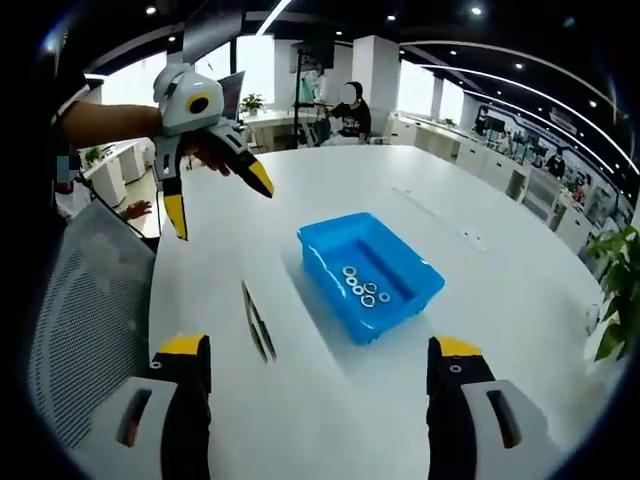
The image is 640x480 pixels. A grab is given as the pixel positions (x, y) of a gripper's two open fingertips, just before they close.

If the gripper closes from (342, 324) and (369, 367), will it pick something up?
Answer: No

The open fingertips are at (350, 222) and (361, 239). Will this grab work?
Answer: Yes

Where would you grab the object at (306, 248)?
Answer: [[374, 311], [400, 351]]

